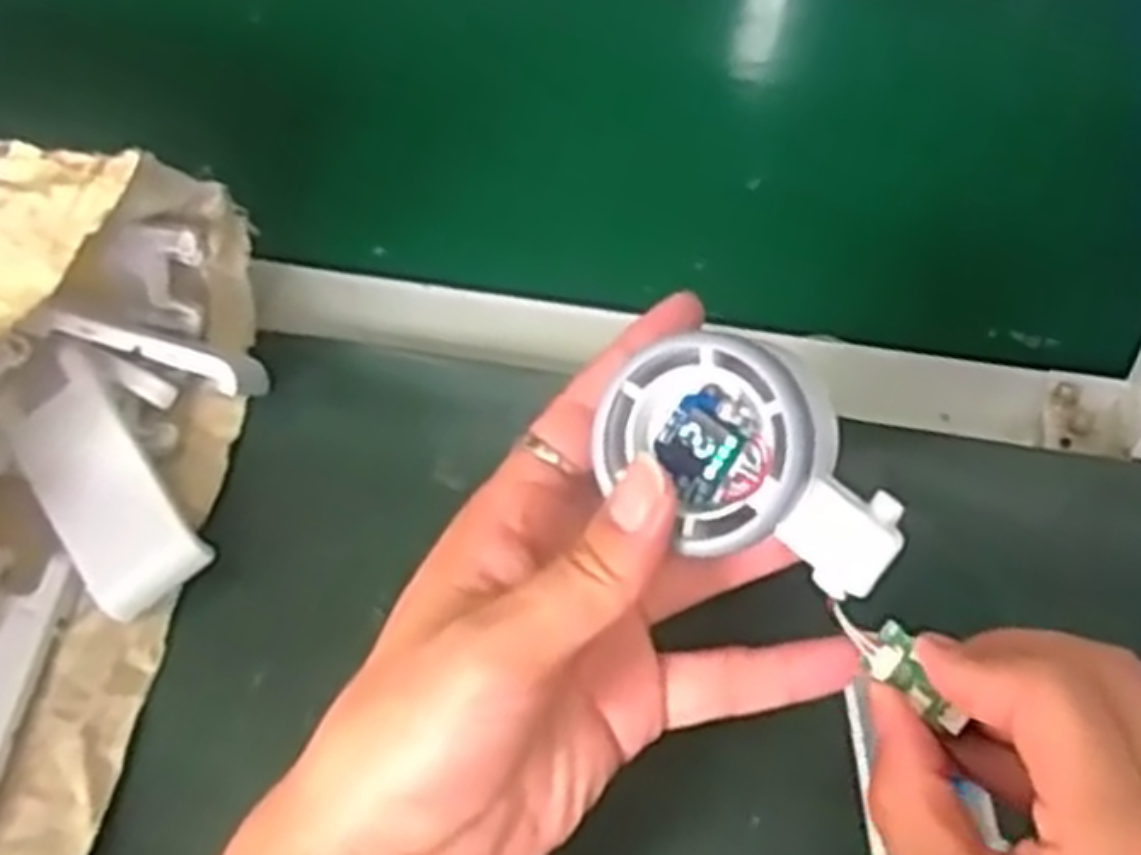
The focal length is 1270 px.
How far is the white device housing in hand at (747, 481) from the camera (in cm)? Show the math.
Edge pixels: (622, 369), (886, 574)
Physical size ~ 8.9 cm
Size in the image = sqrt((886 - 622)**2 + (574 - 369)**2) = 334 px
Distance from the camera = focal length * physical size / size in the image = 1270 * 8.9 / 334 = 33.8 cm
